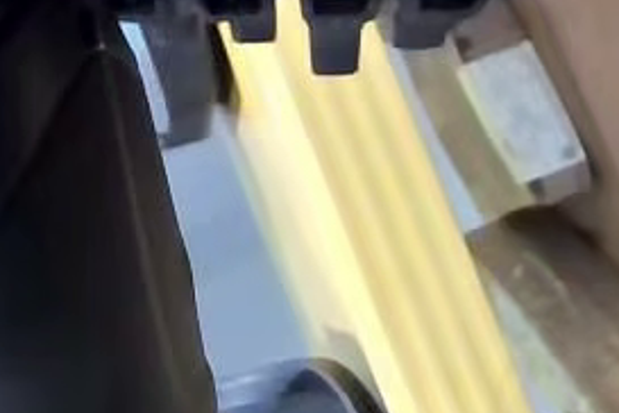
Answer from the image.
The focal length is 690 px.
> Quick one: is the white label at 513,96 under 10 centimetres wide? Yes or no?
yes
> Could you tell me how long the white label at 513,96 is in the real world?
That's around 9.0 centimetres.
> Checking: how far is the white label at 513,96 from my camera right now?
Maybe 46.6 centimetres.
